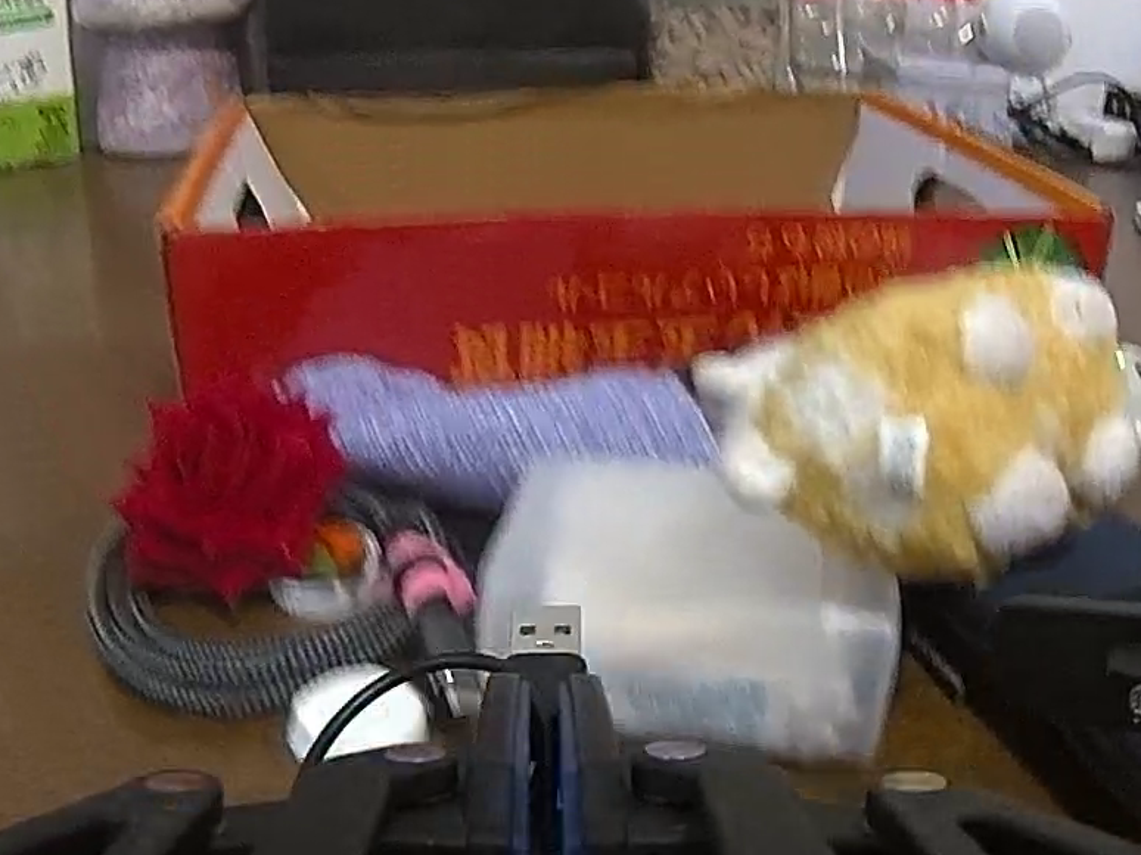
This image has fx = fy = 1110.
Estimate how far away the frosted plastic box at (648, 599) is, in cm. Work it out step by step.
True size ≈ 8.4 cm
Edges: (481, 574), (897, 637)
Size in the image = √((897 − 481)² + (637 − 574)²) = 421 px
Distance = focal length × true size / size in the image = 1110 × 8.4 / 421 = 22.1 cm
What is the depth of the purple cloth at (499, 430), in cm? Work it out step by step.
True size ≈ 3.2 cm
Edges: (496, 508), (501, 386)
Size in the image = √((501 − 496)² + (508 − 386)²) = 122 px
Distance = focal length × true size / size in the image = 1110 × 3.2 / 122 = 29.1 cm
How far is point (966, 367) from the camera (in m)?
0.185
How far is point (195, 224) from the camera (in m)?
0.342
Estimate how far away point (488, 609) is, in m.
0.220
